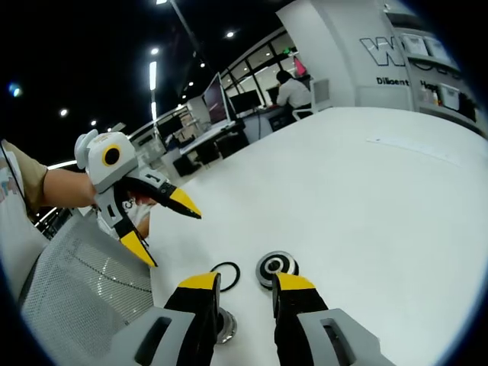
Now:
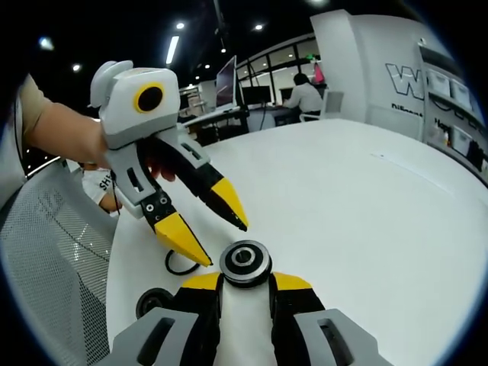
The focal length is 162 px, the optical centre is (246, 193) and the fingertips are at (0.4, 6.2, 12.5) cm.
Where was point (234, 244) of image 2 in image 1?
[265, 256]
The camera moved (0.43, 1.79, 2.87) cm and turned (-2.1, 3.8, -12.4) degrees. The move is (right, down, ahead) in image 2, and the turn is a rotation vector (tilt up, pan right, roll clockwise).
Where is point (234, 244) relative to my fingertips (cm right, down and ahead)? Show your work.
In image 1: (265, 256)
Lens distortion: small
With the camera's turn undone = (265, 256) rotated by (2.1, -3.8, 12.4) degrees = (241, 251)
Disparity in x = 241 - 234 = 7 px, too small to triangulate
Estimated depth ≈ 14.0 cm
Right of the camera ≈ -1.0 cm
Down from the camera ≈ 4.6 cm
From the fingertips = (right, down, depth) - fingertips = (-1.0, 4.6, 14.0) - (0.4, 6.2, 12.5) = (-1.4, -1.6, 1.5) cm
Would the fingertips close on that exact spot? maybe
